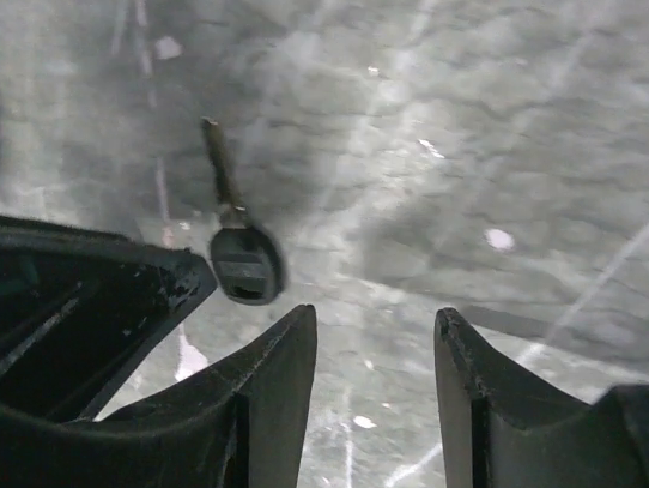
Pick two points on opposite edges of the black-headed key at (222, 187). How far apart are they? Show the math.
Physical size ≈ 6.3 cm
Opposite edges: (201, 123), (261, 305)
Apparent size = √((261 − 201)² + (305 − 123)²) = 192 px
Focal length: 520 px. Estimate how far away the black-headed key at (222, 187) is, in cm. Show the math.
Depth = focal length × physical size ÷ apparent size = 520 × 6.3 ÷ 192 = 17.1 cm
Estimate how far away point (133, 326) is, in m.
0.136
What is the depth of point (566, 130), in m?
0.121
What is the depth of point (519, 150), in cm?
12.8
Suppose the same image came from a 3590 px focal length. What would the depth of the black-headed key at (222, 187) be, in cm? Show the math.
Depth = focal length × physical size ÷ apparent size = 3590 × 6.3 ÷ 192 = 117.8 cm
